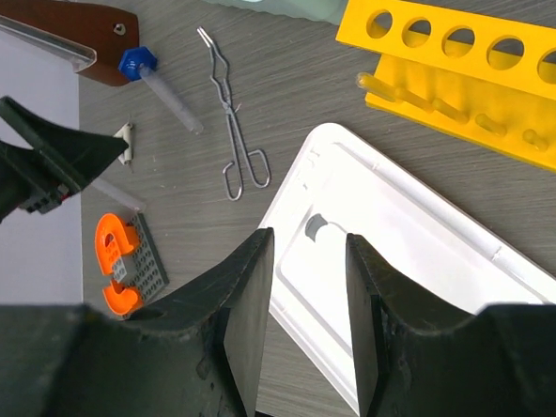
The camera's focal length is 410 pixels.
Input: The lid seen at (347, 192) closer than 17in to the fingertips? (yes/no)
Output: yes
